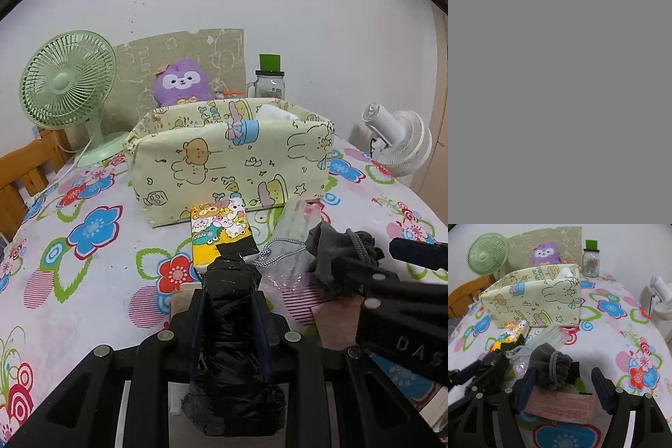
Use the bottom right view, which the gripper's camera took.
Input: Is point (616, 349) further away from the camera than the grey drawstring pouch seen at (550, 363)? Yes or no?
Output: yes
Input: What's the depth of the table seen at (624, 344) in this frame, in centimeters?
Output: The table seen at (624, 344) sits about 16.6 centimeters away.
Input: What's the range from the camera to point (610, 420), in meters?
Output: Looks like 0.091 meters.
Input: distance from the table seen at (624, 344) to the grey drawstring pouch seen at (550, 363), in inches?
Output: I'd say 5.4 inches.
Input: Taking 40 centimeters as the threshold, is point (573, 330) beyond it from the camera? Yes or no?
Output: no
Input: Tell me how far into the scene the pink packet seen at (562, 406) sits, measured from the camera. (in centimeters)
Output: I'd say 10.7 centimeters.
